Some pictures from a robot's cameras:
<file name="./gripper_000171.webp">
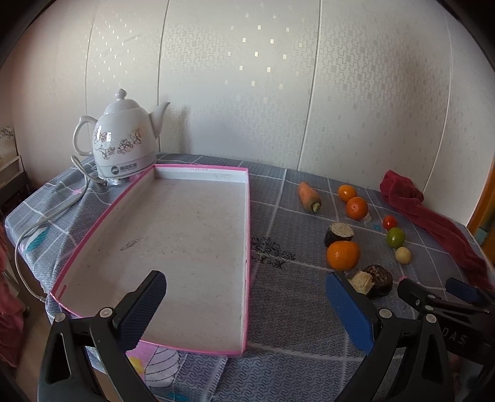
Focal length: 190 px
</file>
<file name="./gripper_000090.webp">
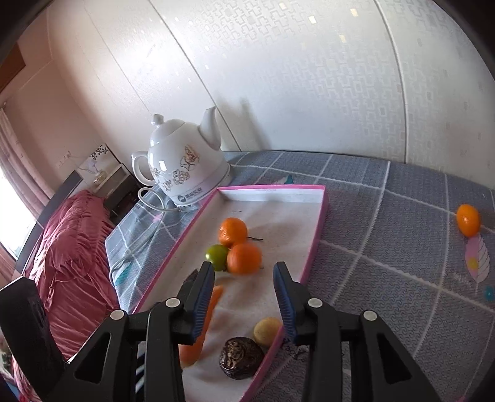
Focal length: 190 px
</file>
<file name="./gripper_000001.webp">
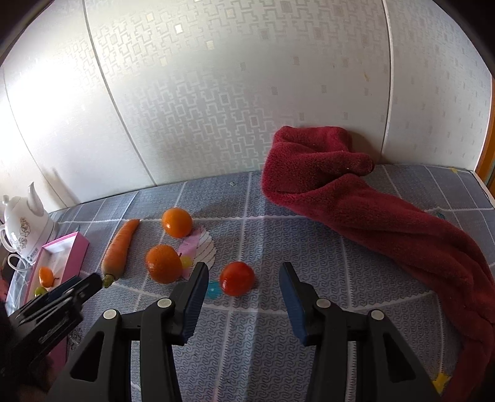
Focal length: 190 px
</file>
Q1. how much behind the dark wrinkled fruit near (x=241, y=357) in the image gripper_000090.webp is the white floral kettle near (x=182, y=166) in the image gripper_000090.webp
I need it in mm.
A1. 186

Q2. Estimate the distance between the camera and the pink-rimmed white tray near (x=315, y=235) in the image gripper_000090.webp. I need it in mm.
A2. 182

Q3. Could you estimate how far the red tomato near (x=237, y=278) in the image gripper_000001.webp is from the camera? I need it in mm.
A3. 149

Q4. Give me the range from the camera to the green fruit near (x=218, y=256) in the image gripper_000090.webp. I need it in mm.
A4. 220

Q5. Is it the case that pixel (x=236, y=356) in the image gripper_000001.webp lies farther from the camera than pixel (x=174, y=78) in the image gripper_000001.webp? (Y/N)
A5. N

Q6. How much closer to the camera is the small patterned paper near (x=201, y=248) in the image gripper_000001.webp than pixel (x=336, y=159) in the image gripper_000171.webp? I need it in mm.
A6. 203

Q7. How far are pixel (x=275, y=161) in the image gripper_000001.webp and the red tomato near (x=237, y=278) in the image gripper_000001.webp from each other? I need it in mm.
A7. 108

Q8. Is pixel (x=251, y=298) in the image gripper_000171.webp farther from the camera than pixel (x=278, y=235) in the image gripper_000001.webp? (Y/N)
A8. N

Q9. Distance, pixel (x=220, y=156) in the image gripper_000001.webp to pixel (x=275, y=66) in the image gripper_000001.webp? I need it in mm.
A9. 152

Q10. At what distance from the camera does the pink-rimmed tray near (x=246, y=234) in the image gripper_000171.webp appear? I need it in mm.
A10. 206

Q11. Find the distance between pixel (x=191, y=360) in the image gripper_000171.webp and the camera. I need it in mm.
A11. 110

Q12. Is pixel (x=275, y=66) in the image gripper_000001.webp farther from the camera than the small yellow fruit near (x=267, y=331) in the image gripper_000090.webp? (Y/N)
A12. Y

